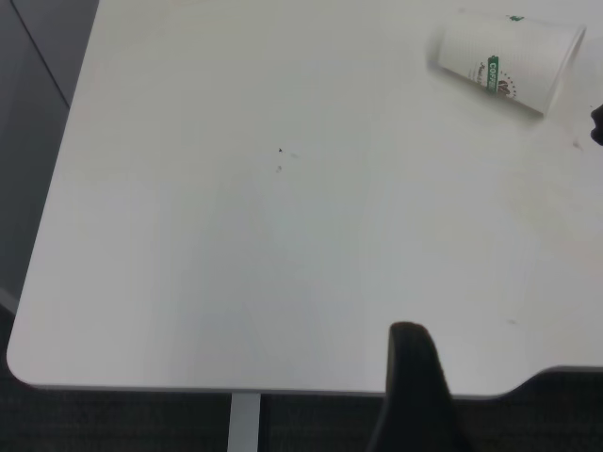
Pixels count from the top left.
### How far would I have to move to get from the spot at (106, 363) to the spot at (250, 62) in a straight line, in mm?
339 mm

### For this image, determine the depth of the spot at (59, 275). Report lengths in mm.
512 mm

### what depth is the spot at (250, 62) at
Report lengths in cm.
62.0 cm

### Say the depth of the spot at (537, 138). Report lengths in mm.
577 mm

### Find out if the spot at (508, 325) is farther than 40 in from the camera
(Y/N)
N

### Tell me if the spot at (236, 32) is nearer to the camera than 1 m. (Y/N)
Y

